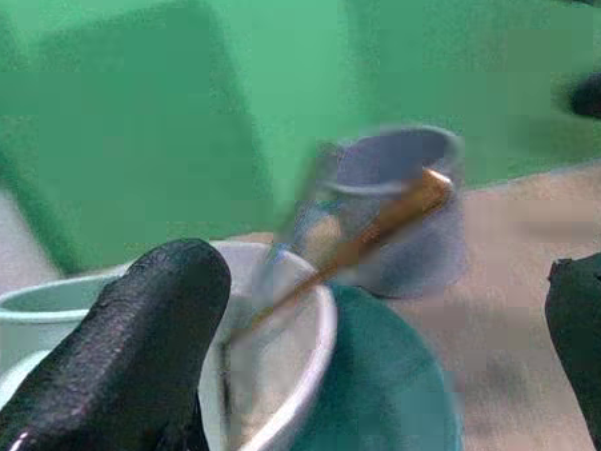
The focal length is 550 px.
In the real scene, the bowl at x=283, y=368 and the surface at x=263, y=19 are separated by 8.5 in, point to point.
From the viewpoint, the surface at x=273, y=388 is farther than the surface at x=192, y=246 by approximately 5.3 in.
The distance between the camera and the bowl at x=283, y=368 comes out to 9.1 in.
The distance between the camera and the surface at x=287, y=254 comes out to 10.0 in.
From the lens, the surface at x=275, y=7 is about 13.1 in away.
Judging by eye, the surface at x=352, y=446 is 8.9 in from the camera.
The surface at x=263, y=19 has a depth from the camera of 13.2 in.
